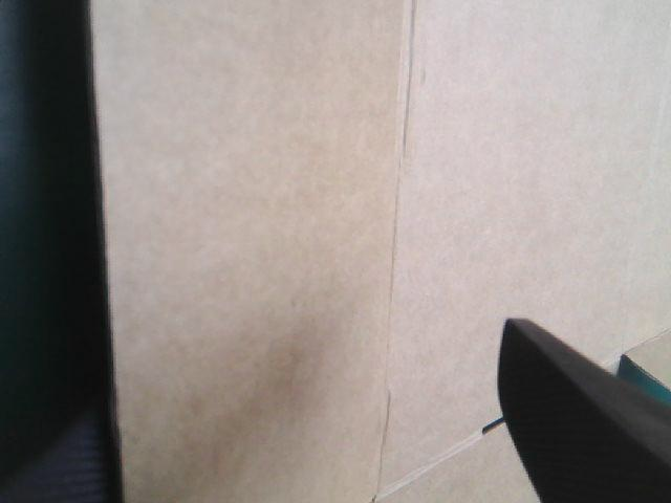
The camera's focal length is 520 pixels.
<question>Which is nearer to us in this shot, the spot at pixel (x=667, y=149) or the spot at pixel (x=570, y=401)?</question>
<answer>spot at pixel (x=570, y=401)</answer>
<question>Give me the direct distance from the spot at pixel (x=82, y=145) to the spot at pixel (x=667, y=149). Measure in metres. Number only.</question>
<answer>0.293</answer>
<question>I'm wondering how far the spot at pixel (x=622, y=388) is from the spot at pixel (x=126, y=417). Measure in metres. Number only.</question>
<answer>0.086</answer>
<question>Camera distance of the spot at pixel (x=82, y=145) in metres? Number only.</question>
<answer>0.107</answer>
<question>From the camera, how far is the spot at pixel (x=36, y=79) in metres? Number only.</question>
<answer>0.099</answer>
